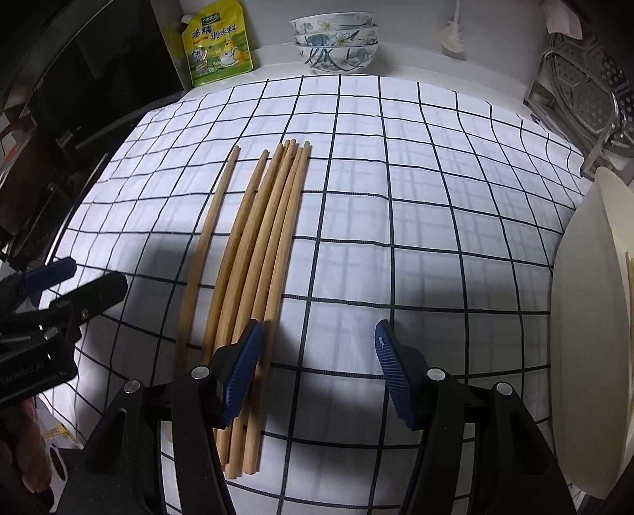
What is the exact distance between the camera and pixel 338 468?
0.094 metres

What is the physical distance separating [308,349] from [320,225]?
7.8cm

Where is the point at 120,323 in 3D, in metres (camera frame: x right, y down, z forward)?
(-0.150, 0.041, 0.136)

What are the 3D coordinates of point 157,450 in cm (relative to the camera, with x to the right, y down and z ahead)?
(-5.1, 5.7, 4.8)

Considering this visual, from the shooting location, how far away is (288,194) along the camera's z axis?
167 millimetres

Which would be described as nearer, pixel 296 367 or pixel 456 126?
pixel 296 367

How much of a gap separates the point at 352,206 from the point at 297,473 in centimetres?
16.7

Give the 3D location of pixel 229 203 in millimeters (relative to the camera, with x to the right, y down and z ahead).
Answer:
(-67, -50, 172)

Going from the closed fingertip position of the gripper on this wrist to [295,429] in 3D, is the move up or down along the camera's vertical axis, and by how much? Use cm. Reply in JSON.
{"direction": "down", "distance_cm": 4.5}

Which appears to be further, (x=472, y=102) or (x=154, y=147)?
(x=154, y=147)

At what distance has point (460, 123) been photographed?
0.203m

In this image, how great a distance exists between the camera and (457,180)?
0.552 ft

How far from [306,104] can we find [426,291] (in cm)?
23.0

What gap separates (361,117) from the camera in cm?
21.0

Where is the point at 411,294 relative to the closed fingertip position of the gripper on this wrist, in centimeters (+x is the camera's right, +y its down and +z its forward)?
(5.2, -2.2, 0.3)

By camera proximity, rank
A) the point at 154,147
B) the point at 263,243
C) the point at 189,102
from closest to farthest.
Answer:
the point at 263,243, the point at 154,147, the point at 189,102

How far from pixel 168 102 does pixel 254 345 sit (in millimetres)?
481

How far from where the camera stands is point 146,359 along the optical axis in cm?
12.5

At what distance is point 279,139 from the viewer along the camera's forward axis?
201 mm

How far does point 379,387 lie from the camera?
0.370ft

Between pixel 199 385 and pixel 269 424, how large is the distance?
0.198 ft

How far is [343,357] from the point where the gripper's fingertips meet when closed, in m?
0.017

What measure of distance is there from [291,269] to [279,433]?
94 mm

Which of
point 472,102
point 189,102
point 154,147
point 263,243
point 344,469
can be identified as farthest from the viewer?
point 189,102

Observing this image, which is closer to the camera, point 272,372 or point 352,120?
point 272,372

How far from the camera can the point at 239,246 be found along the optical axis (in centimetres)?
15.1

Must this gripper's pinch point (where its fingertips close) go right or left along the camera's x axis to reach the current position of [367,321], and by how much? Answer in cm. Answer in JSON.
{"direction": "right", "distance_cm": 2.5}
